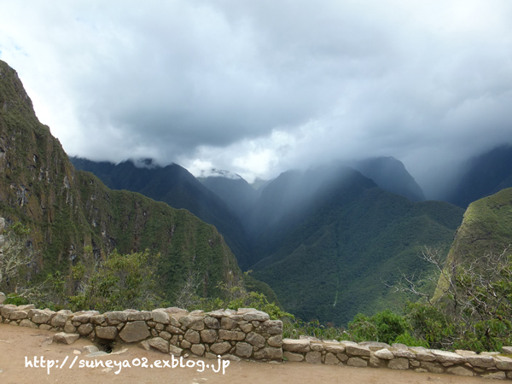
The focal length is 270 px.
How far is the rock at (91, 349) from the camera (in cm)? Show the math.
Endpoints: (83, 349), (98, 348)
True span ≈ 36.6 cm
Apparent span = √((98 - 83)² + (349 - 348)²) = 15 px
Depth = focal length × true span / apparent span = 270 × 36.6 / 15 = 658.8 cm
